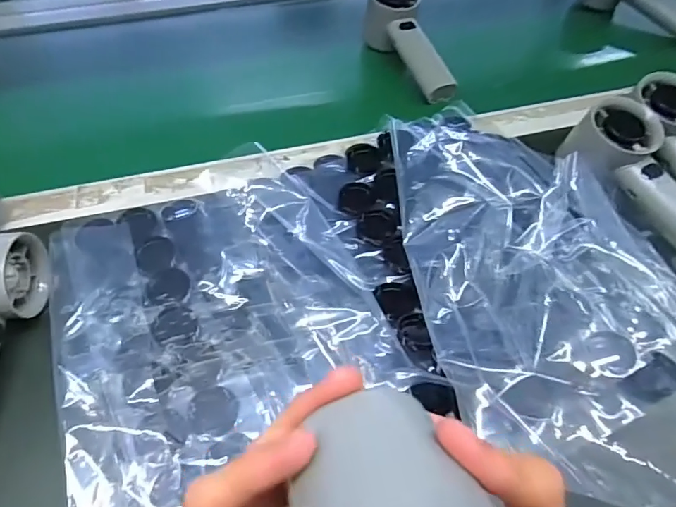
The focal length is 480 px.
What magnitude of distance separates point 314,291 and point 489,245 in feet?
0.419

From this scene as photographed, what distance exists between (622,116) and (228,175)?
32.4cm

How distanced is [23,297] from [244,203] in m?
0.171

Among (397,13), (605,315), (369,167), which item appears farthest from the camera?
(397,13)

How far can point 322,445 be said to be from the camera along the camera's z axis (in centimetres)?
14.5

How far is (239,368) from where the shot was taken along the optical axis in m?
0.302

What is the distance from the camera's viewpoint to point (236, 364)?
303 mm

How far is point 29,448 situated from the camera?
0.286 m

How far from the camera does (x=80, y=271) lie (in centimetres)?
32.2

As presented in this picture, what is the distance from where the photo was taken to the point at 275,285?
33.7 centimetres

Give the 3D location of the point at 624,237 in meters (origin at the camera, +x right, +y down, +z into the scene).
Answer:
(0.214, -0.011, 0.376)

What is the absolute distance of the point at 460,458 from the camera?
14.2cm

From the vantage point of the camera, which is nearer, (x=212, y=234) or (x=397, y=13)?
(x=212, y=234)

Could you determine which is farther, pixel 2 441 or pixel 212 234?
pixel 212 234

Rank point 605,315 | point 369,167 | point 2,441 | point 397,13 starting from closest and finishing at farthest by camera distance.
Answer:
1. point 2,441
2. point 605,315
3. point 369,167
4. point 397,13

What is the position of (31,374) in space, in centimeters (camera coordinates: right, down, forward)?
(-20.4, 8.1, 30.1)

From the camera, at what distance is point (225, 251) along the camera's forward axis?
349mm

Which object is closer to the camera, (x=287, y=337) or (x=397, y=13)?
(x=287, y=337)

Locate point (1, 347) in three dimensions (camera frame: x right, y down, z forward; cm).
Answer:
(-22.1, 6.1, 29.5)

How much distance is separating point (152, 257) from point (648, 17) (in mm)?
642

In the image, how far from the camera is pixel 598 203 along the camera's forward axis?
386 mm

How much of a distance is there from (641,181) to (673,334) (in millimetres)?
123

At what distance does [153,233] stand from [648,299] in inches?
13.94
